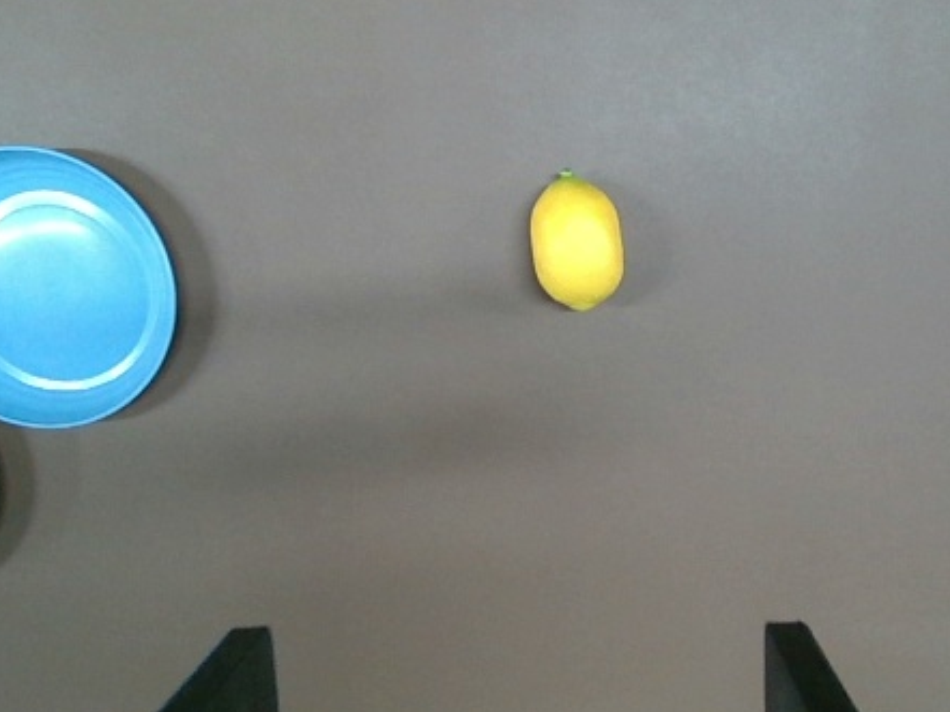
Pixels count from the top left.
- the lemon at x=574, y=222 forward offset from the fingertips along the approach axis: 0.38 m
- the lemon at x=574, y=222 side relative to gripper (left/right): right
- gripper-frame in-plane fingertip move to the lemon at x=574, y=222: right 0.01 m / up 0.09 m
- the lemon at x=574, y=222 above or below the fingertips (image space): above
